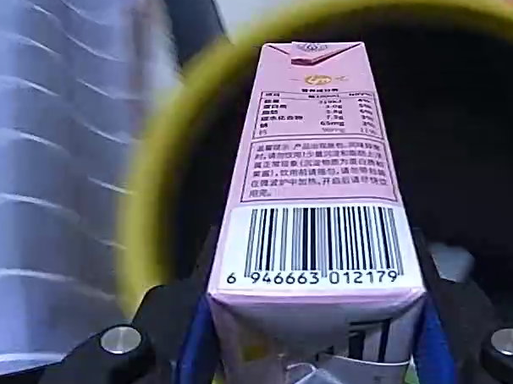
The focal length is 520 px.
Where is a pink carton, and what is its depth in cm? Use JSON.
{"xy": [316, 288], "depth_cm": 9.0}
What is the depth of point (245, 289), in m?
0.090
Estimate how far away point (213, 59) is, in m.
0.243
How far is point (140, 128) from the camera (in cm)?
25.2
